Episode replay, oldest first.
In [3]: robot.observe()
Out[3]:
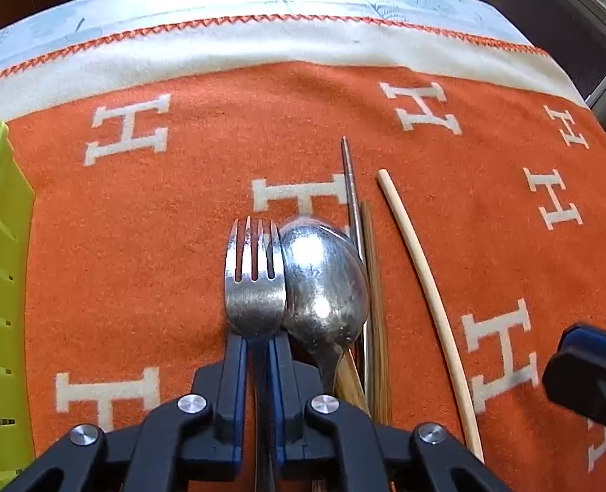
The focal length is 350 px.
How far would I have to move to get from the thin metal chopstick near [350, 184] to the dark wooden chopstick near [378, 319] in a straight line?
2.5 inches
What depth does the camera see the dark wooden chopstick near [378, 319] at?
5.3 inches
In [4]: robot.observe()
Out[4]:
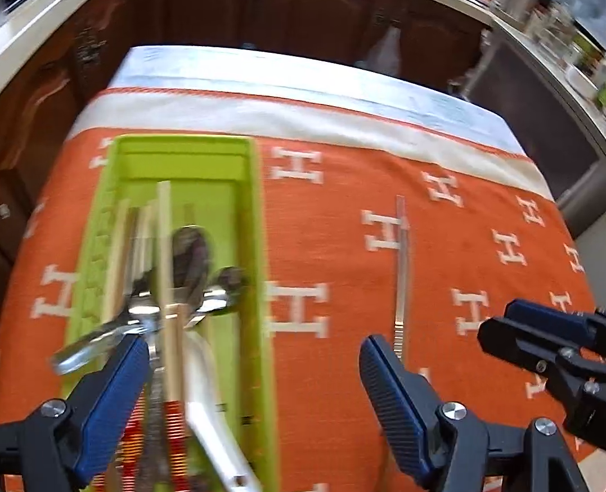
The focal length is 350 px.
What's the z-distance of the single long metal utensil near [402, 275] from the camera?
11.7 inches
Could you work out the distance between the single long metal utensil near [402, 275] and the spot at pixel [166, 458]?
9.2 inches
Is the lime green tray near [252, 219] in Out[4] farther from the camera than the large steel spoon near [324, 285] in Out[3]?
yes
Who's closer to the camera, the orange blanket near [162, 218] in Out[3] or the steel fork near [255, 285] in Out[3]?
the steel fork
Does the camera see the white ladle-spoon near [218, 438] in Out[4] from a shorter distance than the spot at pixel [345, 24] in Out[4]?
yes
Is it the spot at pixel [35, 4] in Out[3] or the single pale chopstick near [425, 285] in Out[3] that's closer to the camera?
the single pale chopstick near [425, 285] in Out[3]
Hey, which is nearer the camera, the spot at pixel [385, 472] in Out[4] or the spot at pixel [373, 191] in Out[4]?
the spot at pixel [385, 472] in Out[4]
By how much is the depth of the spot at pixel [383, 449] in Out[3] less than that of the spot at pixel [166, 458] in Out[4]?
3.8 inches
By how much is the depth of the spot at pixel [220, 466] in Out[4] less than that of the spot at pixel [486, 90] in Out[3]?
2.5 inches
